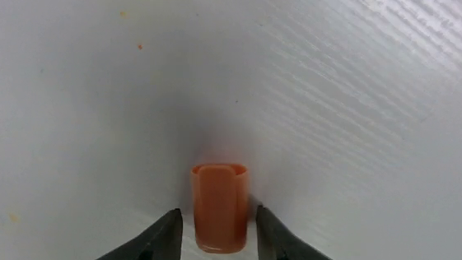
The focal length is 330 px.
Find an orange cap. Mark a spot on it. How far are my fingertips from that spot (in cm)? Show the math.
Where the fingertips would meet: pixel (219, 214), depth ≈ 14.9 cm
Orange cap: pixel (221, 184), depth ≈ 13.4 cm
Ahead = object depth − fingertip depth = 13.4 − 14.9 = -1.5 cm
Right of the fingertips ≈ 0.1 cm
Down from the fingertips ≈ -1.4 cm
Distance = √(ahead² + right² + down²) = √((-1.5)² + 0.1² + (-1.4)²) = 2.1 cm
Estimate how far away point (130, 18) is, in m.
0.123
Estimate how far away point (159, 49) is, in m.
0.127
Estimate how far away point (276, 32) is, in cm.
12.2
